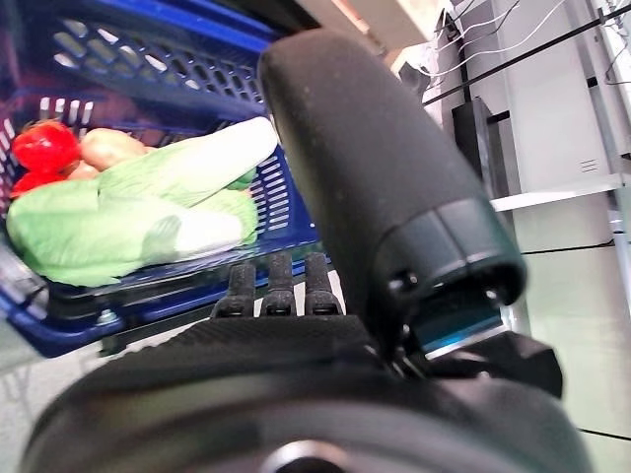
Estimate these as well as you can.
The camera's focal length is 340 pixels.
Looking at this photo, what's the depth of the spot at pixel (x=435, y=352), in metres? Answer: 0.063
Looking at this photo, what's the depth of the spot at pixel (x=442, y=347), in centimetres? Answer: 6.3
